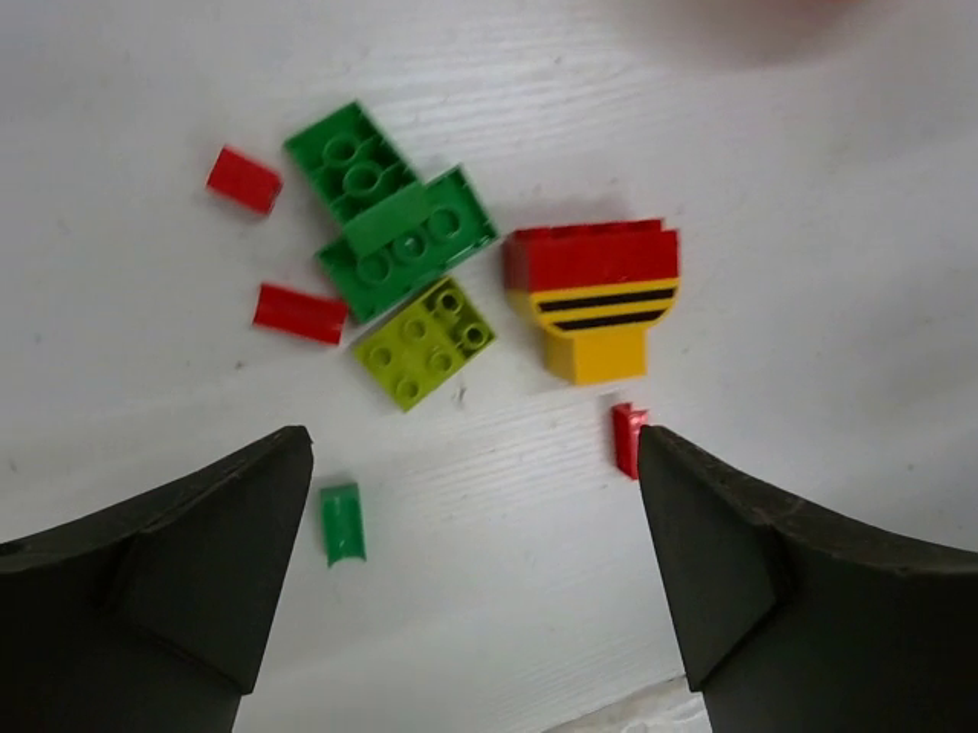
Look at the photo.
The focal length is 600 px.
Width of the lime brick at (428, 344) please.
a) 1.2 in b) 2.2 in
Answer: a
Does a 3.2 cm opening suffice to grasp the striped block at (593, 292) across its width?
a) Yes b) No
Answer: b
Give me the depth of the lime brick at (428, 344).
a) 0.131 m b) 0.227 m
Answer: b
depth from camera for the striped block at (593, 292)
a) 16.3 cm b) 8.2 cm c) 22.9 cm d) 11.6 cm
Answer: c
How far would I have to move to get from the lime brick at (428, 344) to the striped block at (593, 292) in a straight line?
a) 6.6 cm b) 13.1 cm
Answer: a
